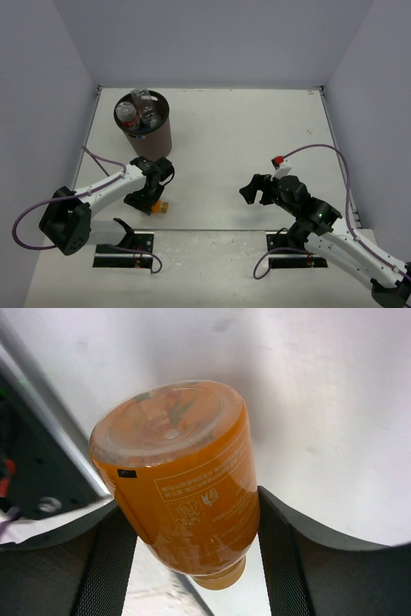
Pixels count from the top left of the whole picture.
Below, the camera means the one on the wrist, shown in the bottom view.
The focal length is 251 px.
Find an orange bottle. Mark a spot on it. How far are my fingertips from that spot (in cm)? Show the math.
Where the fingertips would meet: at (195, 505), depth ~ 14.8 cm
Orange bottle: at (187, 494), depth ~ 8.4 cm
Ahead = object depth - fingertip depth = 8.4 - 14.8 = -6.4 cm
Right of the fingertips ~ 0.1 cm
Down from the fingertips ~ -1.4 cm
Straight-line distance = sqrt(ahead**2 + right**2 + down**2) = sqrt((-6.4)**2 + 0.1**2 + (-1.4)**2) = 6.6 cm
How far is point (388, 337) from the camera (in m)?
0.129
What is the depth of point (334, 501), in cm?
18.8
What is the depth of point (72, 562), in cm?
7.0
